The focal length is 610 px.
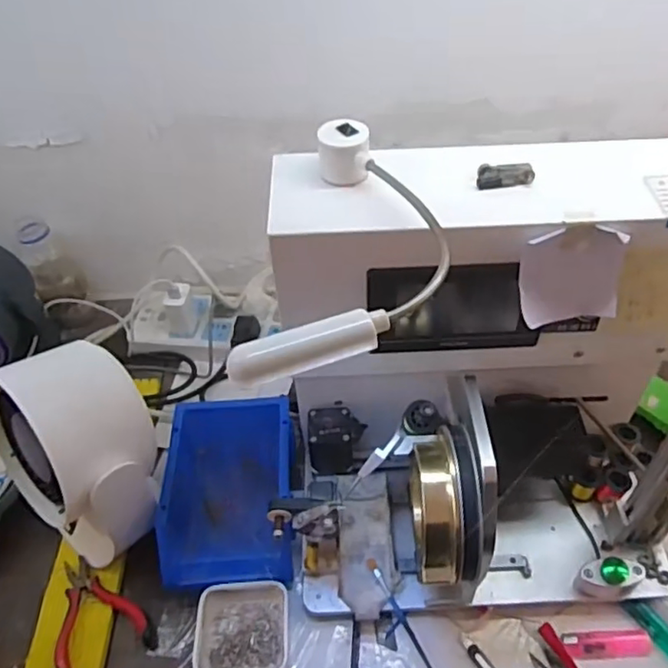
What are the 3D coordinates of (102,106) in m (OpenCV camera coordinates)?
(-0.281, -0.276, 0.764)

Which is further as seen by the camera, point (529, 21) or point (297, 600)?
point (529, 21)

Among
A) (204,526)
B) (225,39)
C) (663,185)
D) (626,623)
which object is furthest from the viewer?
(225,39)

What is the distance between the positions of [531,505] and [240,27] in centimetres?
61.2

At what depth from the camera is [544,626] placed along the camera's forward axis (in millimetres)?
543

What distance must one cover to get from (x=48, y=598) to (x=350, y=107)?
0.619 metres

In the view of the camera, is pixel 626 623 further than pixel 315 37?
No

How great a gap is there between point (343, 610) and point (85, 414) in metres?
0.297

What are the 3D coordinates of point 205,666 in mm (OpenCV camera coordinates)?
(-114, 296, 538)

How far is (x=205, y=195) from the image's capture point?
32.12 inches

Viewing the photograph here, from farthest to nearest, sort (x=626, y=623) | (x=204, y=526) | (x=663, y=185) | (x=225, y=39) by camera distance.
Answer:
(x=225, y=39) > (x=204, y=526) > (x=626, y=623) > (x=663, y=185)

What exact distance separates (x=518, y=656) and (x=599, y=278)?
347 mm

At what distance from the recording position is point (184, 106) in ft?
2.490

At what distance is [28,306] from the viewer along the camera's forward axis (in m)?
0.758

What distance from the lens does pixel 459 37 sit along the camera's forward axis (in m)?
0.681

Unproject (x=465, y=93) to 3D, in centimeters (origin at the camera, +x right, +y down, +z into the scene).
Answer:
(15.3, -27.7, 71.0)

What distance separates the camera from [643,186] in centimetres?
43.6

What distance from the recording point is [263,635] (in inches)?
21.89

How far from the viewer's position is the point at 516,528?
1.984 ft

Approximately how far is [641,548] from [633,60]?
1.753 feet

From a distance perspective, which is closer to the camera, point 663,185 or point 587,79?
point 663,185

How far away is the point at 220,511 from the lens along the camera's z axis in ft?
2.121

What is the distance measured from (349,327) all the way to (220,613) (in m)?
0.377
